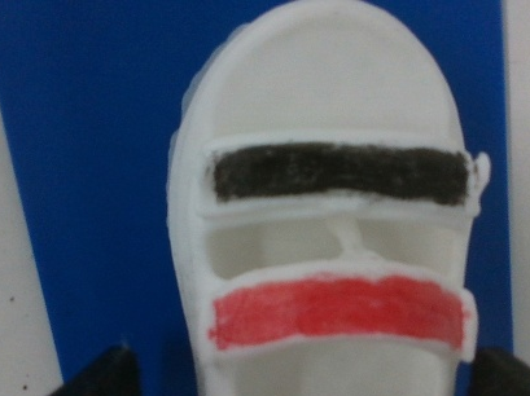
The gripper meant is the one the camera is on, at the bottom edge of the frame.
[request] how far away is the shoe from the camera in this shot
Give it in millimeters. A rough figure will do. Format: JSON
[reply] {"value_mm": 95}
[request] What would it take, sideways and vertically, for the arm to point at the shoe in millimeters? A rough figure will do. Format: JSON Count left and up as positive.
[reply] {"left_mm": -3, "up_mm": 47}
